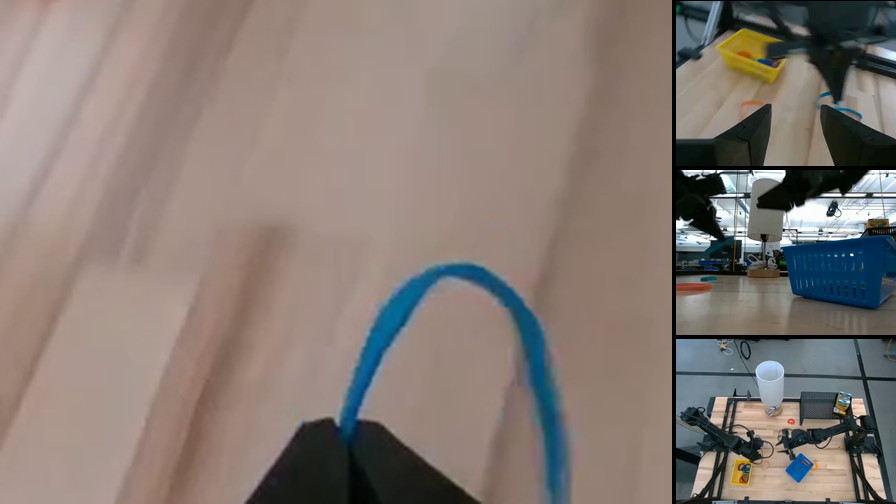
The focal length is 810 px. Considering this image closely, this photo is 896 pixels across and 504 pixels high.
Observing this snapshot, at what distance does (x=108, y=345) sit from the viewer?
0.235 metres

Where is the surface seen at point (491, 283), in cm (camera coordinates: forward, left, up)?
(21.7, -4.0, -0.9)

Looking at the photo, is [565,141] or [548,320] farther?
[565,141]

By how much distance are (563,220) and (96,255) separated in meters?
0.139

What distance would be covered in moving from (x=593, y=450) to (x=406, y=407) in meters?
0.046

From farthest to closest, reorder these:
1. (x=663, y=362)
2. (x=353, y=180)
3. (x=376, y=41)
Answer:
(x=376, y=41) > (x=353, y=180) > (x=663, y=362)

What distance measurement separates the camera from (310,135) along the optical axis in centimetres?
25.2

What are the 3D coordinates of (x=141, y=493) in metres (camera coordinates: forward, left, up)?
(0.213, 0.053, -0.066)

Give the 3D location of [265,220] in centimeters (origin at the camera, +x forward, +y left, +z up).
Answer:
(24.2, 2.1, 0.9)

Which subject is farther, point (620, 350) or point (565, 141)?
point (565, 141)

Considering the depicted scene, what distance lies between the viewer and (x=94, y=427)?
0.737ft

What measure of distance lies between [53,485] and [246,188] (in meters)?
0.104

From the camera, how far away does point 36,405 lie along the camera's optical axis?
233 millimetres

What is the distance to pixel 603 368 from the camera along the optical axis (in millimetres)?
200

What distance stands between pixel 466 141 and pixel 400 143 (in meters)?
0.019

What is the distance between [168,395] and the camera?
0.734ft

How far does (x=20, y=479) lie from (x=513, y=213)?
6.21 inches

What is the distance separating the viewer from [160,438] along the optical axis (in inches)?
8.60

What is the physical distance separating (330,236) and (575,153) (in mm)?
70

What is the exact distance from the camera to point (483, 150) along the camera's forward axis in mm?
235

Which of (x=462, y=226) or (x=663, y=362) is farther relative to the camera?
(x=462, y=226)

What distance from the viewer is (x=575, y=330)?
206mm

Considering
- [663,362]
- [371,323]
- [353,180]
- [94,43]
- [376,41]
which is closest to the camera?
[663,362]
